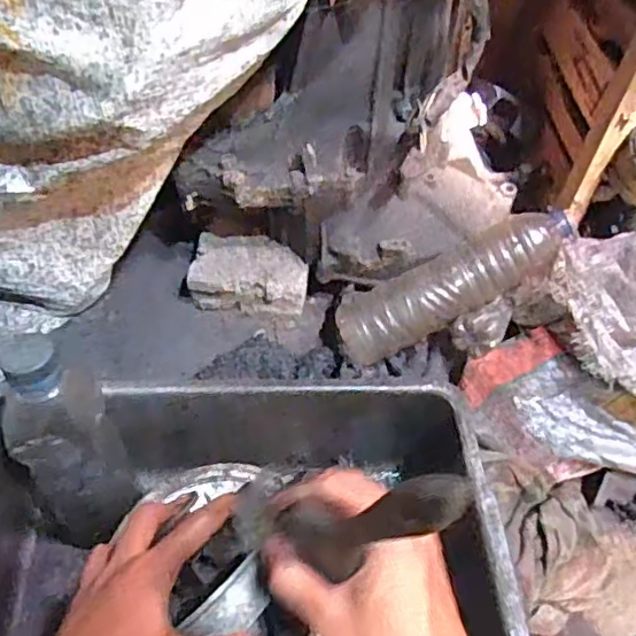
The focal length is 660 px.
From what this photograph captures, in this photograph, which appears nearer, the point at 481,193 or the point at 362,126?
the point at 362,126

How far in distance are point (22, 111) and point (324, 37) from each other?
327 millimetres

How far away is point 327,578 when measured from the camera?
13.22 inches

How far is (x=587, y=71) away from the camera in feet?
2.775

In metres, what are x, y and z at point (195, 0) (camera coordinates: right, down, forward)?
(-0.102, -0.264, 0.552)

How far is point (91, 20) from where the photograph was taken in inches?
20.43

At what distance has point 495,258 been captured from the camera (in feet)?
2.634

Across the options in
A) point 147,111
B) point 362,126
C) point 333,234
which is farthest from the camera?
point 333,234

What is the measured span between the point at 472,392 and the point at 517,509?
0.155 m

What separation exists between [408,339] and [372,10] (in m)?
0.386

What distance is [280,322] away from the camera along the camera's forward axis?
944 millimetres

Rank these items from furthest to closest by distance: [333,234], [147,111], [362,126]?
[333,234]
[362,126]
[147,111]

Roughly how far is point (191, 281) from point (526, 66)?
0.587 meters

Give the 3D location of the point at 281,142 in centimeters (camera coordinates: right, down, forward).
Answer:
(-4.3, -20.9, 79.2)

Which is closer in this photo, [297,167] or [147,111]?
[147,111]

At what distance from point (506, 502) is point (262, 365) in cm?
34.3

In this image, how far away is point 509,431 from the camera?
0.789 meters

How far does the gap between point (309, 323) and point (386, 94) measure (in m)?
0.337

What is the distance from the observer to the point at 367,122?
30.48 inches

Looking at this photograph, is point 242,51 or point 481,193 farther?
point 481,193

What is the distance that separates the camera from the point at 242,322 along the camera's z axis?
957mm

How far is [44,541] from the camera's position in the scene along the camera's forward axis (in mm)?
569

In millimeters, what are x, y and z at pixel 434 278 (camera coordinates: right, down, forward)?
(146, -50, 830)
